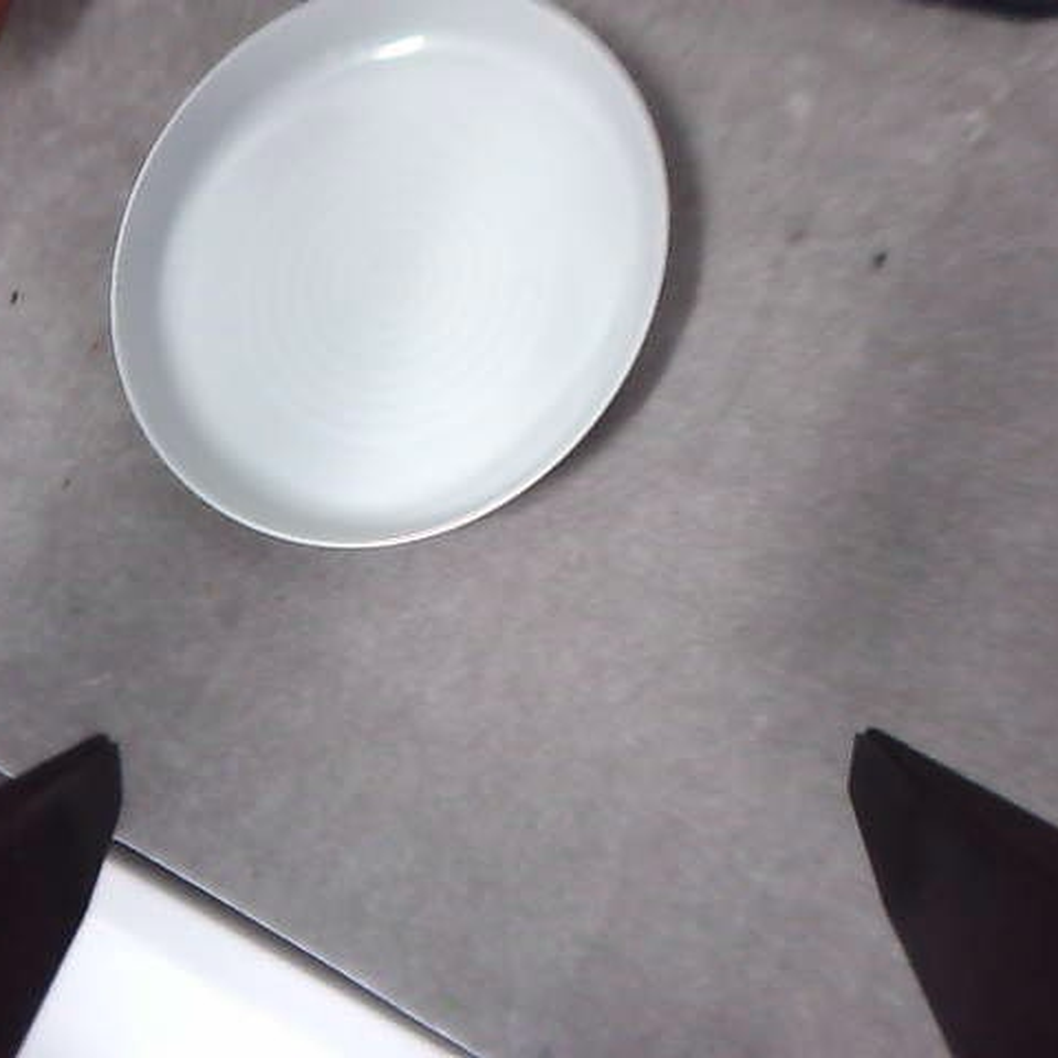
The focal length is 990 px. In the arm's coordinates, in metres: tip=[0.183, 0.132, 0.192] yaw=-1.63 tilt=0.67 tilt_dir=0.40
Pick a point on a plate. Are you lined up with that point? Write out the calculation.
Plate: pixel (391, 252)
Where the gripper would land if lowered vertically: (683, 759)
Error right in the image: about -0.088 m
Error up in the image: about 0.162 m
Image right, in the arm's axes = (cos(yaw), sin(yaw)) = (cos(-1.63), sin(-1.63)) = (-0.059, -0.998)
Image up, in the arm's axes = (-sin(yaw), cos(yaw)) = (0.998, -0.059)
Move = error right * image right + error up * image up = -0.088 * (-0.059, -0.998) + 0.162 * (0.998, -0.059) = (0.167, 0.078) m
Goal = tip + move = (0.183, 0.132) + (0.167, 0.078) = (0.350, 0.210) m
Distance to move = sqrt(0.167^2 + 0.078^2) = 0.184 m
Lined up (within 0.02 m)? 0.184 >= 0.02, so no
